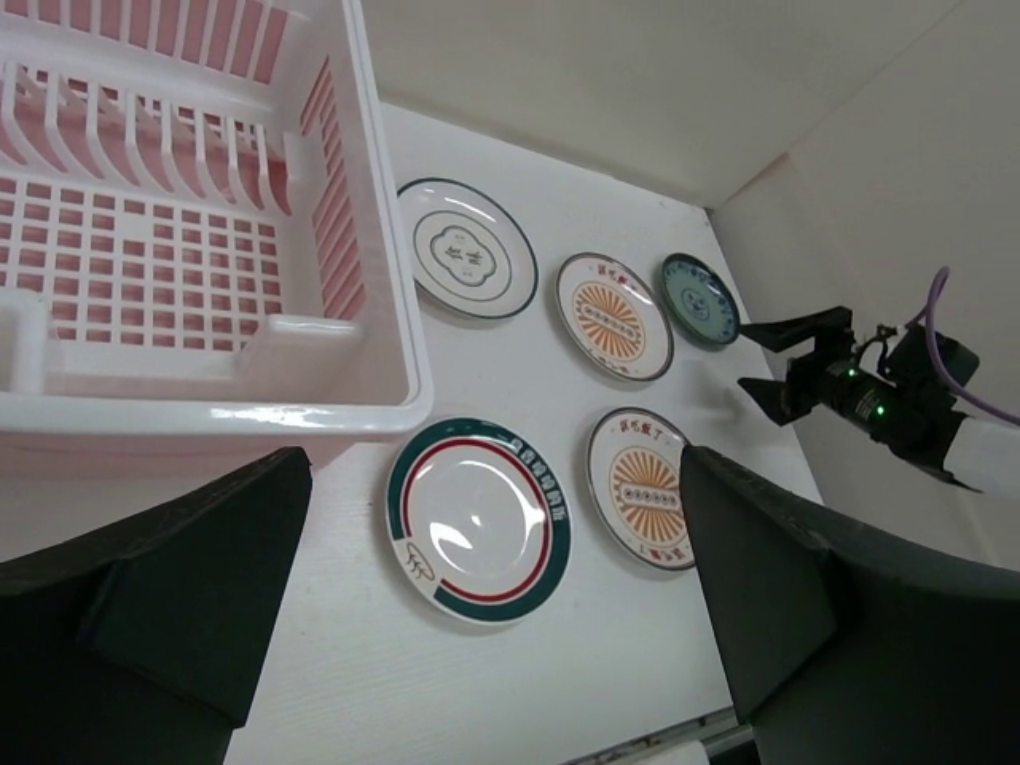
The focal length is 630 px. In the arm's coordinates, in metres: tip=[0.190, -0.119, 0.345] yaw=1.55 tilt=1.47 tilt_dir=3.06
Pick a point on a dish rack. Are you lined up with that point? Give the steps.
Dish rack: at (207, 287)
Spot straight below the gripper: (237, 660)
Error right in the image ≈ -0.082 m
Error up in the image ≈ 0.261 m
Image right, in the arm's axes = (cos(yaw), sin(yaw)) = (cos(1.55), sin(1.55)) = (0.021, 1.000)
Image up, in the arm's axes = (-sin(yaw), cos(yaw)) = (-1.000, 0.021)
Move = error right × image right + error up × image up = -0.082 × (0.021, 1.000) + 0.261 × (-1.000, 0.021) = (-0.263, -0.077) m
Target = tip + move = (0.190, -0.119) + (-0.263, -0.077) = (-0.073, -0.196) m
Length of the move = √((-0.263)² + (-0.077)²) = 0.274 m
Lined up (within 0.02 m)? 0.274 ≥ 0.02, so no
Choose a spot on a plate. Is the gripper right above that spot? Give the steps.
Plate: at (475, 502)
Spot straight below the gripper: (237, 660)
Error right in the image ≈ 0.167 m
Error up in the image ≈ 0.143 m
Image right, in the arm's axes = (cos(yaw), sin(yaw)) = (cos(1.55), sin(1.55)) = (0.021, 1.000)
Image up, in the arm's axes = (-sin(yaw), cos(yaw)) = (-1.000, 0.021)
Move = error right × image right + error up × image up = 0.167 × (0.021, 1.000) + 0.143 × (-1.000, 0.021) = (-0.139, 0.170) m
Target = tip + move = (0.190, -0.119) + (-0.139, 0.170) = (0.051, 0.051) m
Length of the move = √((-0.139)² + 0.170²) = 0.220 m
Lined up (within 0.02 m)? 0.220 ≥ 0.02, so no
